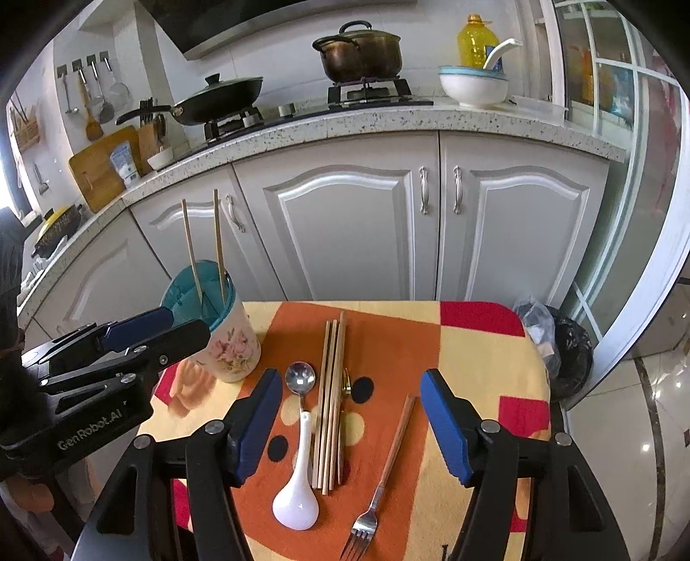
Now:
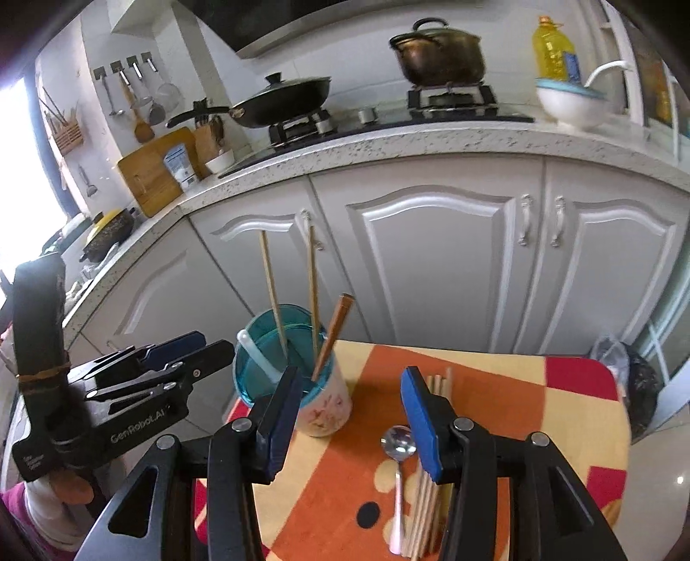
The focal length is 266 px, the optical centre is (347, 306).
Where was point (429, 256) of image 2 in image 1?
[338, 229]
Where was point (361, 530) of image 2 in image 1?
[273, 464]
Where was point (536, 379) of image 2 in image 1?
[431, 320]
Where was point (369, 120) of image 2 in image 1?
[287, 113]
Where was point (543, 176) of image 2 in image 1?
[438, 149]
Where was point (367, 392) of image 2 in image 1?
[275, 339]
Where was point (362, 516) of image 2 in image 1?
[273, 450]
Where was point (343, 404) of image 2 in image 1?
[250, 345]
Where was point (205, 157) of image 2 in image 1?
[146, 154]
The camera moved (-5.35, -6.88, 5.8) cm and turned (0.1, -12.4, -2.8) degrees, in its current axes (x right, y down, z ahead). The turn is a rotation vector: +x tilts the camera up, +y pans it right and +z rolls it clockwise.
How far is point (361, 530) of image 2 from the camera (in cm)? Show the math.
Match in image 1: (273, 464)
Lens distortion: too large to triangulate
Estimated depth: about 21.9 cm
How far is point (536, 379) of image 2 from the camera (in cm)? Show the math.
Match in image 1: (431, 320)
Lens distortion: too large to triangulate
Estimated depth: about 27.5 cm
